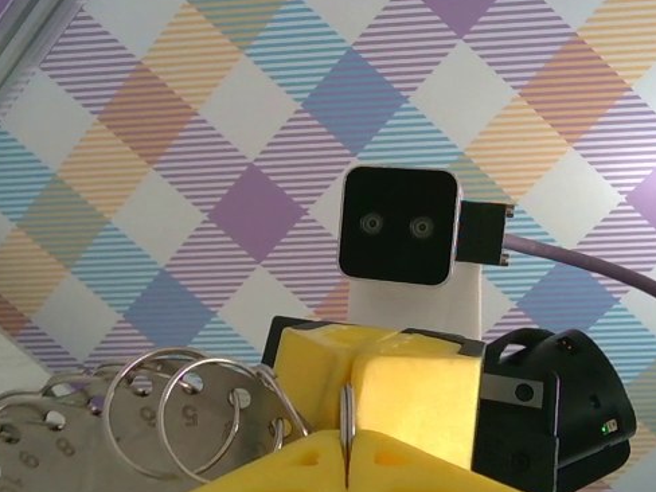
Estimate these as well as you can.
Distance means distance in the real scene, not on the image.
* **dist the spot at pixel (265, 300) to the spot at pixel (515, 79):** 0.39 m
* **dist the spot at pixel (416, 179) to the spot at pixel (492, 167):** 0.46 m
* **dist the spot at pixel (475, 278) to the spot at pixel (24, 366):** 0.59 m
